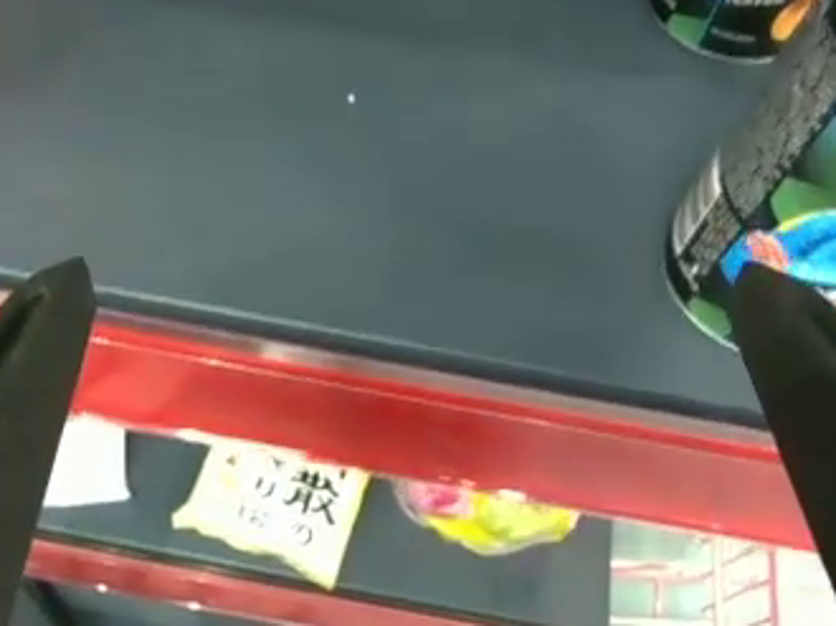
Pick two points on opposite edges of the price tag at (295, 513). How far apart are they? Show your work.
True size ≈ 12.6 cm
Endpoints: (195, 481), (351, 532)
Apparent size = √((351 - 195)² + (532 - 481)²) = 164 px
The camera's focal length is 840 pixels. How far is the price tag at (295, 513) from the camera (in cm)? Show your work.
Distance from the camera = focal length · true size / apparent size = 840 · 12.6 / 164 = 64.5 cm
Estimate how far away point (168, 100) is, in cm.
31.0
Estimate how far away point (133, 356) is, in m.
0.26
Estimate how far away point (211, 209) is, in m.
0.28
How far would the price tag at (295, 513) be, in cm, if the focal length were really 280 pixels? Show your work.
Distance from the camera = focal length · true size / apparent size = 280 · 12.6 / 164 = 21.5 cm
